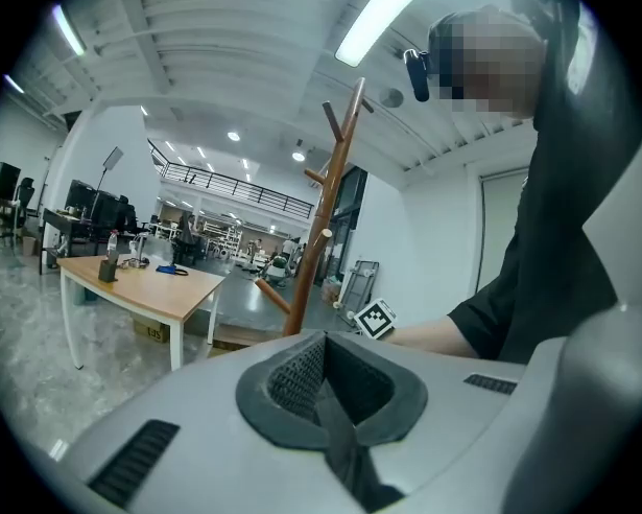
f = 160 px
<question>Can you tell how far the rack at column 321, row 215 is from the camera (cm)? Digits only. It may not be in the frame, in which case answer "null".</question>
<answer>31</answer>
